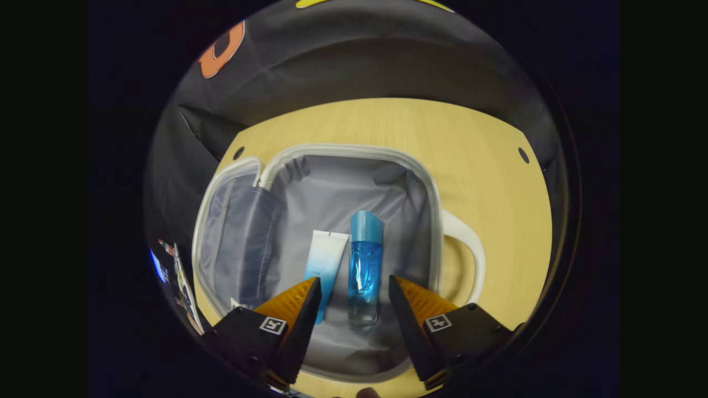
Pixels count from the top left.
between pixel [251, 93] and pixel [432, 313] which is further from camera Pixel [251, 93].
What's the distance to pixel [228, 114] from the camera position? Approx. 38 cm.
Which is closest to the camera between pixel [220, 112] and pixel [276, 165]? Pixel [276, 165].
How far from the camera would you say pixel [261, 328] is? Approx. 6 cm.
